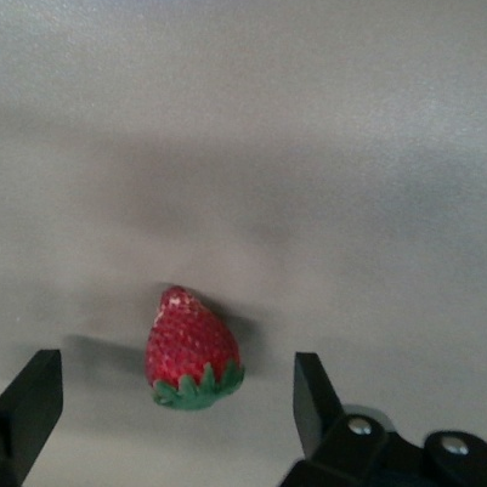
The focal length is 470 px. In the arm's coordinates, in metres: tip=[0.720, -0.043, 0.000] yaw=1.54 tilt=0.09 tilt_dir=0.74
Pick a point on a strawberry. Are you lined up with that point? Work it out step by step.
Strawberry: at (192, 354)
Going straight down, the gripper lands at: (182, 368)
Error right in the image ~ 0.003 m
Error up in the image ~ 0.017 m
Image right, in the arm's axes = (cos(yaw), sin(yaw)) = (cos(1.54), sin(1.54)) = (0.031, 1.000)
Image up, in the arm's axes = (-sin(yaw), cos(yaw)) = (-1.000, 0.031)
Move = error right * image right + error up * image up = 0.003 * (0.031, 1.000) + 0.017 * (-1.000, 0.031) = (-0.017, 0.004) m
New position = tip + move = (0.720, -0.043) + (-0.017, 0.004) = (0.703, -0.039) m
Length of the move = sqrt((-0.017)**2 + 0.004**2) = 0.017 m
Lined up (within 0.02 m)? 0.017 < 0.02, so yes
